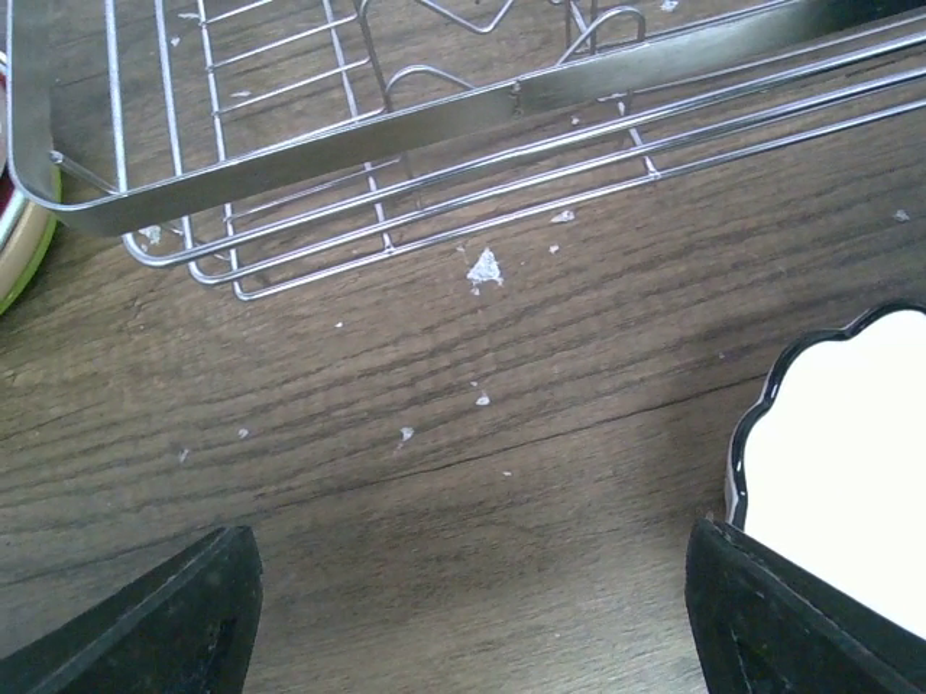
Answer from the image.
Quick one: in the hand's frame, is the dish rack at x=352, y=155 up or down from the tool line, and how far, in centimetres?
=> Up: 5.6 cm
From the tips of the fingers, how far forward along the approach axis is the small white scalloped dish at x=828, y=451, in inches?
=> 2.8 in
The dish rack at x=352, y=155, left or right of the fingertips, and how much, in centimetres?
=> Left: 3.1 cm
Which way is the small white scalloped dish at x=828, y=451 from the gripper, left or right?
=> Right
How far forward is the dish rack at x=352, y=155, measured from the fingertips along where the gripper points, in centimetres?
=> 8.1 cm
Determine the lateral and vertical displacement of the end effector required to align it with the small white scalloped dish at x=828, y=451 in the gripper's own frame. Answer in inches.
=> Right: 4.3 in, then down: 1.1 in
